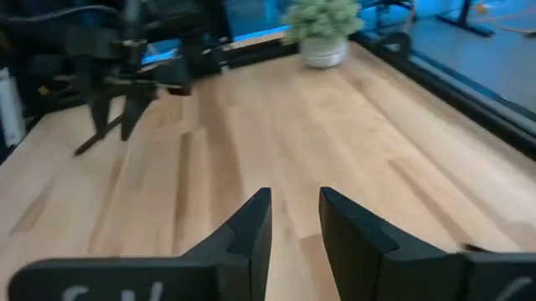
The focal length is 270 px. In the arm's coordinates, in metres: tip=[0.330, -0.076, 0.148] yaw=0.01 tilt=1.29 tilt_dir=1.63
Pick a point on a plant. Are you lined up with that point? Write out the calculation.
Plant: at (322, 19)
Spot straight below the gripper: below the image
Offset right in the image ≈ 0.069 m
Offset up in the image ≈ 0.434 m
Image right, in the arm's axes = (cos(yaw), sin(yaw)) = (cos(0.01), sin(0.01)) = (1.000, 0.010)
Image up, in the arm's axes = (-sin(yaw), cos(yaw)) = (-0.010, 1.000)
Move = offset right · image right + offset up · image up = 0.069 · (1.000, 0.010) + 0.434 · (-0.010, 1.000) = (0.065, 0.435) m
New position = tip + move = (0.330, -0.076) + (0.065, 0.435) = (0.395, 0.359) m
Length of the move = √(0.065² + 0.435²) = 0.440 m
Lined up (within 0.02 m)? 0.440 ≥ 0.02, so no
